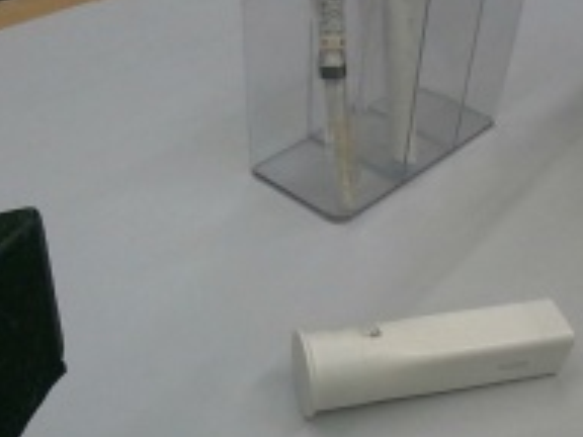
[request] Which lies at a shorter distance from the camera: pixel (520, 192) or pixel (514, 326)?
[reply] pixel (514, 326)
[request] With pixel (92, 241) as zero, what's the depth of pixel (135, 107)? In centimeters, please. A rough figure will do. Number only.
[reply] 9
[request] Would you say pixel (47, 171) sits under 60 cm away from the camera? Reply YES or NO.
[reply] YES.
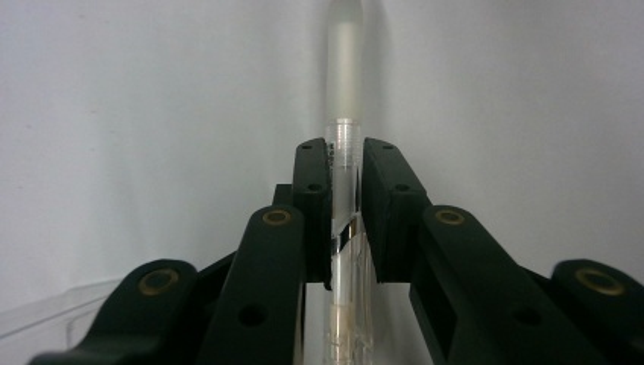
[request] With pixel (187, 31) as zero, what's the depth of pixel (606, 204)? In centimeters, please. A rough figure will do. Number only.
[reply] -2
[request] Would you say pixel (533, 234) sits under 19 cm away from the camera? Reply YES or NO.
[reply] YES.
